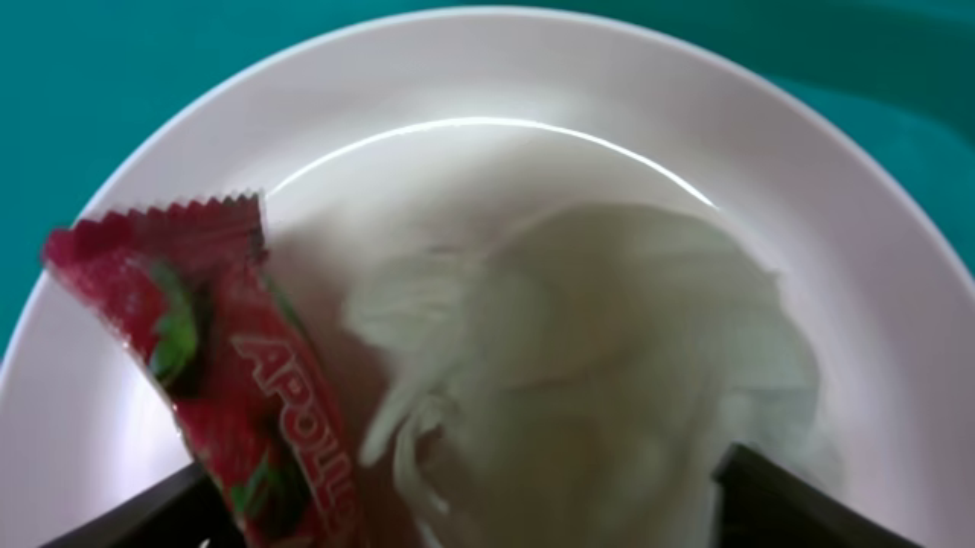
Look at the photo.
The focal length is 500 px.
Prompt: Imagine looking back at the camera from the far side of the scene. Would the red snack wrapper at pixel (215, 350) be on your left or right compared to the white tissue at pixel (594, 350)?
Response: Right.

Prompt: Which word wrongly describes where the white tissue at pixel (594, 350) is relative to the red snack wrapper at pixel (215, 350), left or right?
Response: Left.

